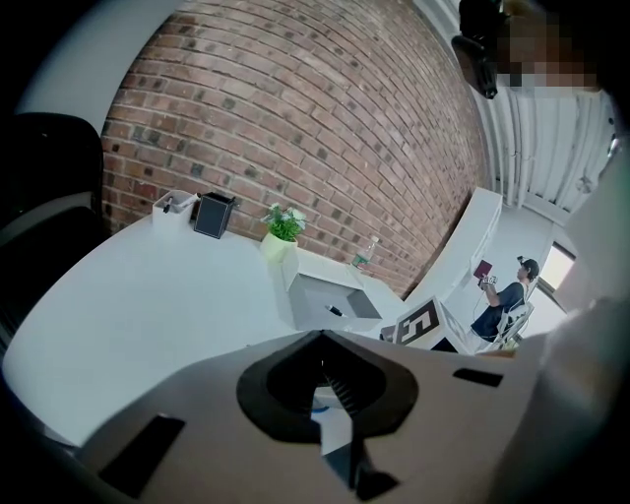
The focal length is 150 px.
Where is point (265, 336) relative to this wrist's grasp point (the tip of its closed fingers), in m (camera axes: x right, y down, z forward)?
(-0.099, 0.089, 0.123)

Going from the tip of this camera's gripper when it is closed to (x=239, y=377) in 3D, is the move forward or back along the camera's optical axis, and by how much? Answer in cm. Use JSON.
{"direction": "back", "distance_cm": 6.4}

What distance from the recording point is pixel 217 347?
16.9 centimetres

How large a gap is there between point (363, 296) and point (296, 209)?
0.40m

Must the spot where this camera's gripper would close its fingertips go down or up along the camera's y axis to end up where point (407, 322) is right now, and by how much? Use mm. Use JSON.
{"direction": "down", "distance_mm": 23}

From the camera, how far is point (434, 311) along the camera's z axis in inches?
4.53

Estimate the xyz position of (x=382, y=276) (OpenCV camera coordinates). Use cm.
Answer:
(46.3, 15.2, 100.2)

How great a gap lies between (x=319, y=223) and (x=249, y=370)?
0.61 meters

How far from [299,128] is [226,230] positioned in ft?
1.47

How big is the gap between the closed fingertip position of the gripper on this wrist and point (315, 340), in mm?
19

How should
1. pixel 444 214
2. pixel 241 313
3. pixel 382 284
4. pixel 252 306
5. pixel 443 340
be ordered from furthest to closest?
pixel 444 214, pixel 382 284, pixel 252 306, pixel 241 313, pixel 443 340

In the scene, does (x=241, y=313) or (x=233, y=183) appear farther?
(x=233, y=183)

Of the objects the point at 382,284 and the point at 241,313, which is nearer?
the point at 241,313

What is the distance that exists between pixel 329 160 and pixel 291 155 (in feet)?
0.47

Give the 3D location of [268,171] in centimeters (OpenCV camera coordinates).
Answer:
(-16.9, -28.6, 45.6)

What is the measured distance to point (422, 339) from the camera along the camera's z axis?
100 millimetres

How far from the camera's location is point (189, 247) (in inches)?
12.23

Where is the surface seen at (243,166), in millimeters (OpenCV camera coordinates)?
(-244, -292, 419)

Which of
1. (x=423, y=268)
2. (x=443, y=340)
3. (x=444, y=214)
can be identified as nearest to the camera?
(x=443, y=340)

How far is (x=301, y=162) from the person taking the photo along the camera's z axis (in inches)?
18.88

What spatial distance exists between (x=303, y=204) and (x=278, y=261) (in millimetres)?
246

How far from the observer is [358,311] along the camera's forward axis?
1.424 ft

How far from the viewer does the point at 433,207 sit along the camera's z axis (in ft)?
2.82

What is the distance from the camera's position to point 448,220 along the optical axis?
1019 millimetres

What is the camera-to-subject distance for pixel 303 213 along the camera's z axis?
1.903ft

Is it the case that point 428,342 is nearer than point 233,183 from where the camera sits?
Yes

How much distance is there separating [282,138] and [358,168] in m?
0.33
